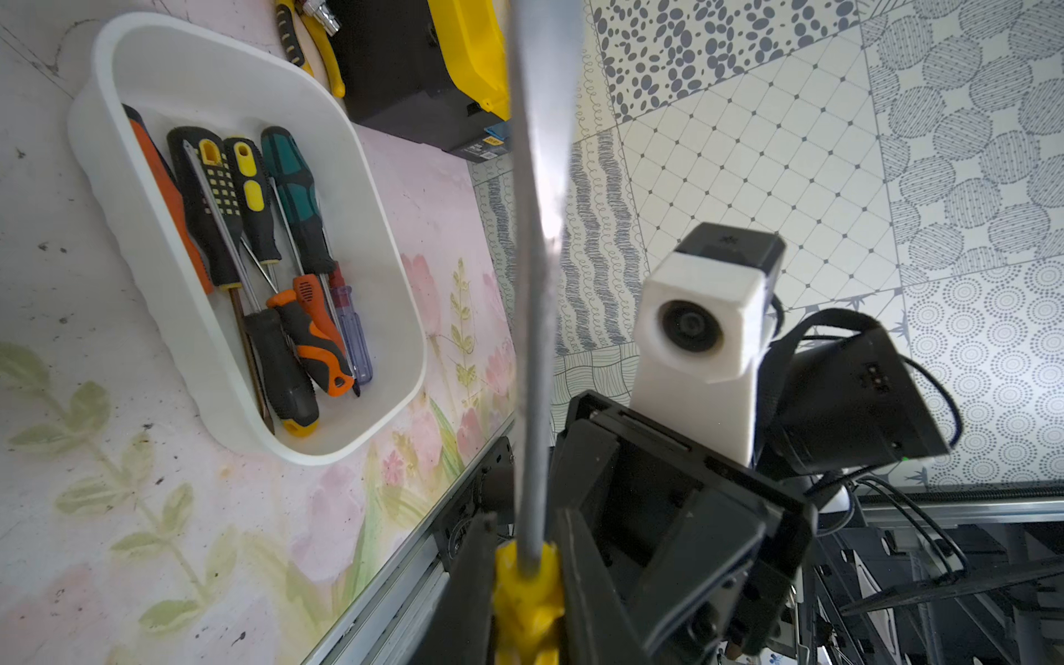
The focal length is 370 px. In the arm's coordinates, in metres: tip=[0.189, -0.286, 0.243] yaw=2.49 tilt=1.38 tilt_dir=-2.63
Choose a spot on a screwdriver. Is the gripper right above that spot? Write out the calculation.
Screwdriver: pixel (290, 391)
Where the gripper would land: (90, 578)
Offset right in the picture ≈ 0.040 m
Offset up in the picture ≈ 0.105 m
Picture right, in the arm's axes = (cos(yaw), sin(yaw)) = (cos(2.49), sin(2.49)) = (-0.795, 0.606)
Picture up, in the arm's axes = (-sin(yaw), cos(yaw)) = (-0.606, -0.795)
Move = offset right × picture right + offset up × picture up = 0.040 × (-0.795, 0.606) + 0.105 × (-0.606, -0.795) = (-0.095, -0.059) m
New position = tip + move = (0.189, -0.286) + (-0.095, -0.059) = (0.094, -0.345) m
Length of the move = √((-0.095)² + (-0.059)²) = 0.112 m
Lined up (within 0.02 m)? 0.112 ≥ 0.02, so no
